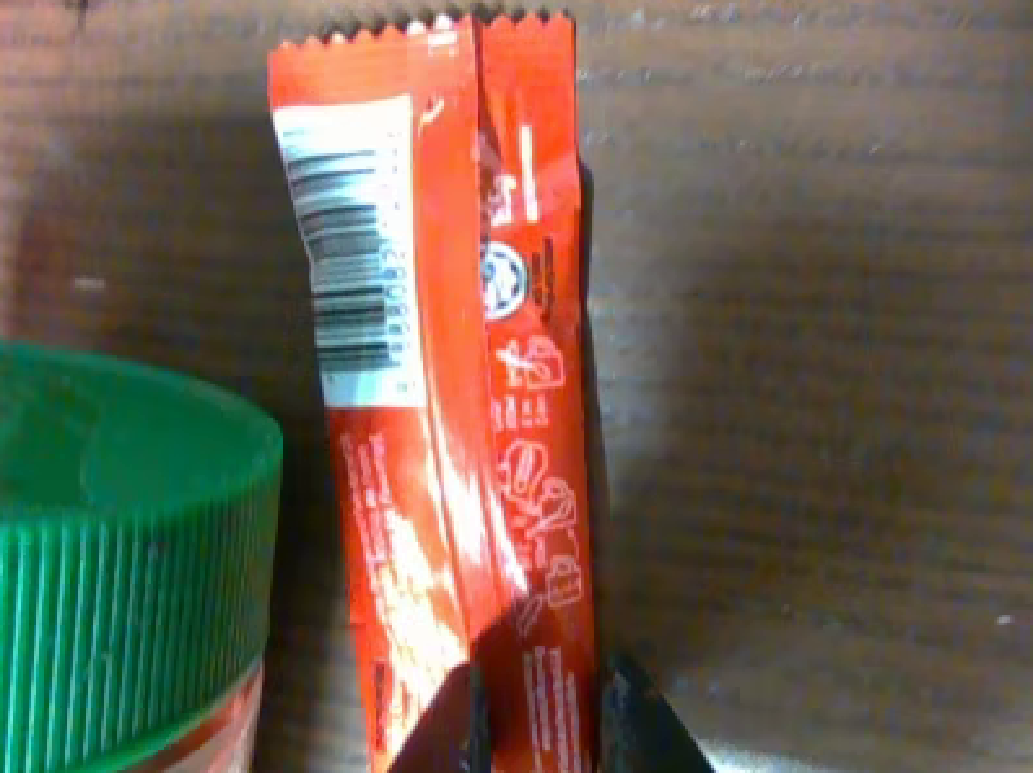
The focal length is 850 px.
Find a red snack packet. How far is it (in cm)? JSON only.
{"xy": [424, 115], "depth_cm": 9.1}
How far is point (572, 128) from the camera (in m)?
0.090
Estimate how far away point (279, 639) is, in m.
0.111
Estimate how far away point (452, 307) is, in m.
0.093
